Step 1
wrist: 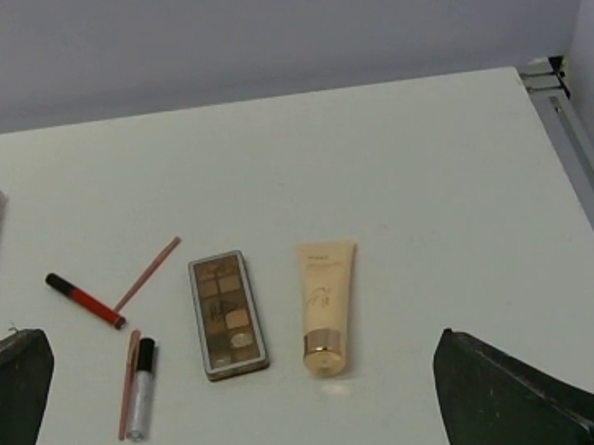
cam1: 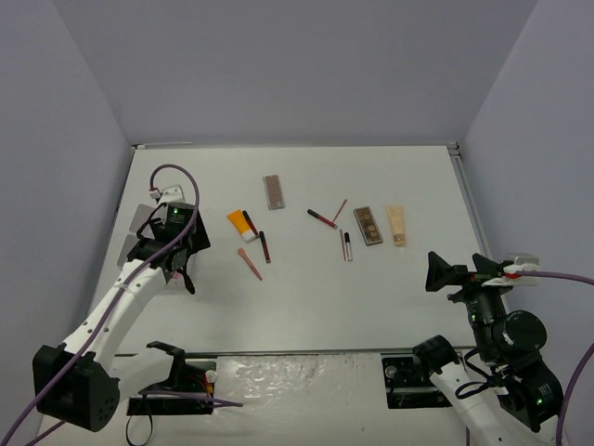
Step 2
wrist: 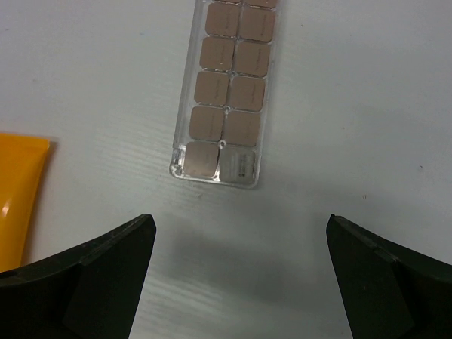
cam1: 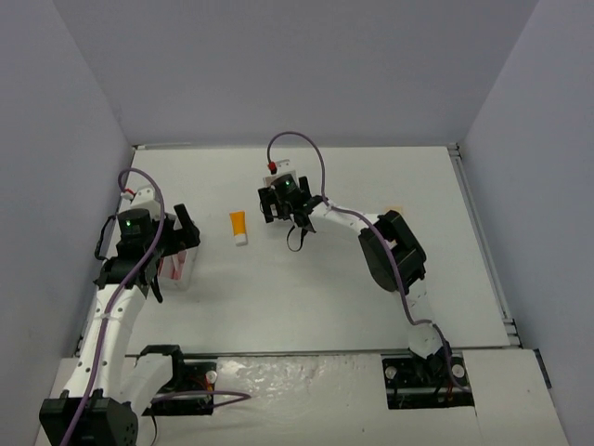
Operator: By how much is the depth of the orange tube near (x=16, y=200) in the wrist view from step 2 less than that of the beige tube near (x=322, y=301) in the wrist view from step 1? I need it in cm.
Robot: 35.2
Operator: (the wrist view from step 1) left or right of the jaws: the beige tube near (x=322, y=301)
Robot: right
